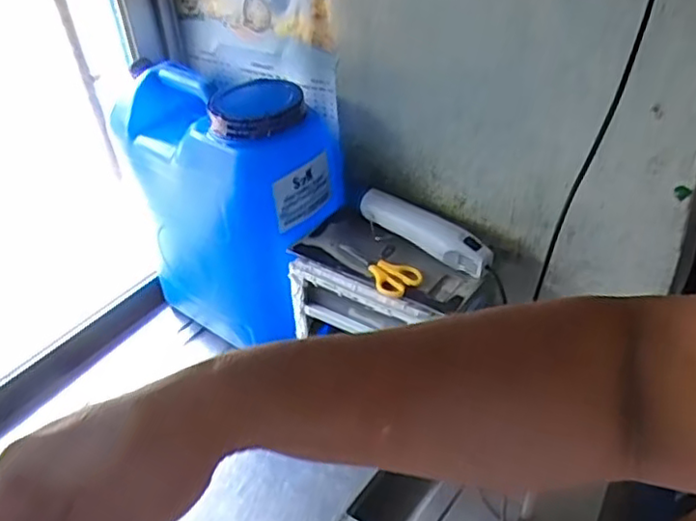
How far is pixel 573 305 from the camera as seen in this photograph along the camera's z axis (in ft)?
1.10

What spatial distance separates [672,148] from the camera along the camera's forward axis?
0.64 meters

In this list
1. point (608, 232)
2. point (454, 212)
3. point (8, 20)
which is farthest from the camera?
point (8, 20)

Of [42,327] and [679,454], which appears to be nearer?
[679,454]

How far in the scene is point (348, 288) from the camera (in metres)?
0.81

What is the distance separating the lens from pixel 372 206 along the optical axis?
2.874ft

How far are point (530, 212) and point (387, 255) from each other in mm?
193

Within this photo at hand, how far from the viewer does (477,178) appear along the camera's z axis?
0.83 metres

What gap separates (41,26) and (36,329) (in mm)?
839

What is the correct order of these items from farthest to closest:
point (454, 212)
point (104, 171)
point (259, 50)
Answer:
point (104, 171) > point (259, 50) > point (454, 212)

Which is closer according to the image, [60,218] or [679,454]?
[679,454]

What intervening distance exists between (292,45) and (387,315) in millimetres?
413

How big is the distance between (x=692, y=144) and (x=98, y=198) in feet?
4.94

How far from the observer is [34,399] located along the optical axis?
108.2 cm

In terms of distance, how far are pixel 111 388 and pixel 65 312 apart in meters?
0.81

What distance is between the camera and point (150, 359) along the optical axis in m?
1.18

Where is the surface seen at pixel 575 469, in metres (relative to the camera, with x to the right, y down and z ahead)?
(0.112, 0.103, 0.325)

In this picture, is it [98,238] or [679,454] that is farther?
[98,238]

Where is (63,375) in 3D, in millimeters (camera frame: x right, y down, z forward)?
(-465, 188, 1104)

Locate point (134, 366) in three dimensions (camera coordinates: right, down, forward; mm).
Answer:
(-375, 186, 1182)

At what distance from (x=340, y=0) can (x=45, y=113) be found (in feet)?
3.51

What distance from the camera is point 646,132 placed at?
25.15 inches

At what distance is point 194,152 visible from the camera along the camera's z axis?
0.88 meters
